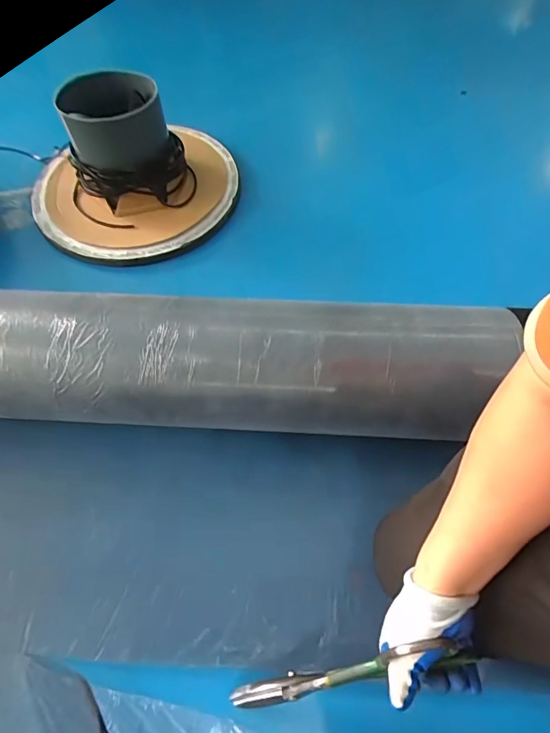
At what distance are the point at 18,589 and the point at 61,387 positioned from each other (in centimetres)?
29.5

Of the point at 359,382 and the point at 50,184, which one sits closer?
the point at 359,382

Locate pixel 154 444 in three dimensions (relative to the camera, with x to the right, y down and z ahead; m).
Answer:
(-0.189, 0.122, 0.647)

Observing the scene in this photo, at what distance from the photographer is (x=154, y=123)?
0.798 metres

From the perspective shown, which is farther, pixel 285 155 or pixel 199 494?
pixel 285 155

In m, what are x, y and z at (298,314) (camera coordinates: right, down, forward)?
(0.035, -0.079, 0.623)

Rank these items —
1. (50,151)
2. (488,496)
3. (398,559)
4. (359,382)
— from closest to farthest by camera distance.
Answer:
(488,496) → (398,559) → (359,382) → (50,151)

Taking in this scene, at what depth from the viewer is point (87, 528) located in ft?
2.026

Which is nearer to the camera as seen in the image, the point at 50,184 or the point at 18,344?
the point at 18,344

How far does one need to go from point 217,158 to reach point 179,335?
625mm

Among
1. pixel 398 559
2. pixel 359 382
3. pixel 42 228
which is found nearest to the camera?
pixel 398 559

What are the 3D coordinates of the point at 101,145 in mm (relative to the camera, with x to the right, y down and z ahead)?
(-333, -422, 790)

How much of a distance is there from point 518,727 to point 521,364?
0.469 m

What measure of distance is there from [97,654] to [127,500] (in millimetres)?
193

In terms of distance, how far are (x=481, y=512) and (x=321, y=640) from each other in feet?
1.087

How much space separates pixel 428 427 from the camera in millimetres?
600

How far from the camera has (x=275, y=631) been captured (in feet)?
1.842

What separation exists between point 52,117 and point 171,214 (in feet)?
1.227

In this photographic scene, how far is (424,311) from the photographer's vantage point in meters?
0.621

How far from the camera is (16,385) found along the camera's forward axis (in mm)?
595

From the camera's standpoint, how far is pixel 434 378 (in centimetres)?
57.9

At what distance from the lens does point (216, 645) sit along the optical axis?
1.815 ft

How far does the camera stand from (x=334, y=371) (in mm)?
582
